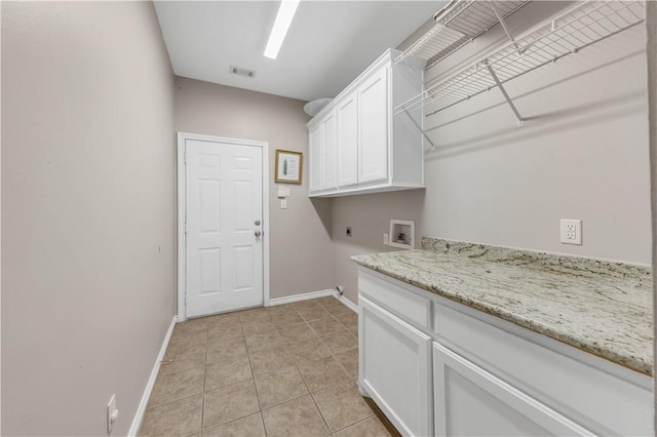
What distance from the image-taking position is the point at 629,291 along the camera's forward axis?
36.1 inches

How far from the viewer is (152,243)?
5.90 ft

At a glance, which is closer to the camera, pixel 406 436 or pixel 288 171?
pixel 406 436

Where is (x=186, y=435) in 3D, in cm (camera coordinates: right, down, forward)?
(-74, 113, 134)

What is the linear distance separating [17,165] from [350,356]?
2055 mm

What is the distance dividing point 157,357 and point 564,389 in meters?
2.30

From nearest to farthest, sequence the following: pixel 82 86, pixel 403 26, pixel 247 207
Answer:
pixel 82 86 → pixel 403 26 → pixel 247 207

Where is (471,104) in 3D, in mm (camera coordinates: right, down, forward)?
(887, -709, 1601)

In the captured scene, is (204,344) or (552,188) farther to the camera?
(204,344)

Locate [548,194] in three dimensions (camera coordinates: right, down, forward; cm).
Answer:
(108, -12, 127)

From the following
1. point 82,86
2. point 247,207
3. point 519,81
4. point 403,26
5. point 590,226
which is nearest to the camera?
point 82,86

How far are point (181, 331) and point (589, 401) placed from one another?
2791 mm

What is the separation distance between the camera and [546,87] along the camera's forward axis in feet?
4.12

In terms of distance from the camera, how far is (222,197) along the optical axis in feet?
9.32

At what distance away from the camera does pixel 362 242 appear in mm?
2752

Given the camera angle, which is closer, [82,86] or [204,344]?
[82,86]

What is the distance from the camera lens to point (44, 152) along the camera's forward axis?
0.71 m

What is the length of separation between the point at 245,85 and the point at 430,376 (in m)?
3.08

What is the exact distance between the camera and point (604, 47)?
3.52 ft

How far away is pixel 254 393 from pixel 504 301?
155cm

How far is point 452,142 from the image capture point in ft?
5.70

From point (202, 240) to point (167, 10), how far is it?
6.43ft

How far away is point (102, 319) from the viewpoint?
101cm
